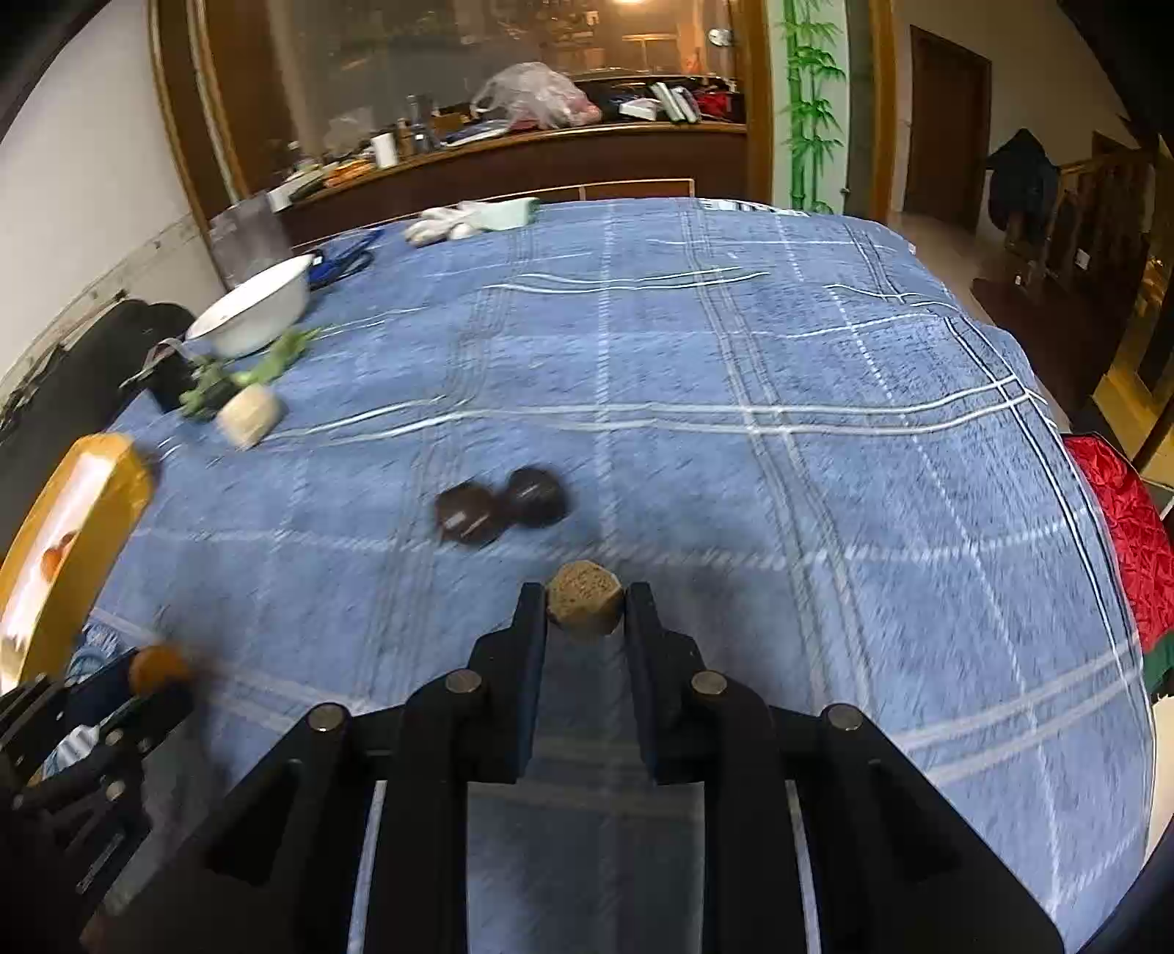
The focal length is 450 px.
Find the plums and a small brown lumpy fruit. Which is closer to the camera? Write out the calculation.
Plums: pixel (501, 507), depth ≈ 16.4 cm
Small brown lumpy fruit: pixel (585, 607), depth ≈ 11.3 cm
Comparison: 11.3 < 16.4
Closer: small brown lumpy fruit
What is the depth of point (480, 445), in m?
0.206
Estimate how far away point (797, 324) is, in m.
0.245
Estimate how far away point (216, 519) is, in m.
0.197
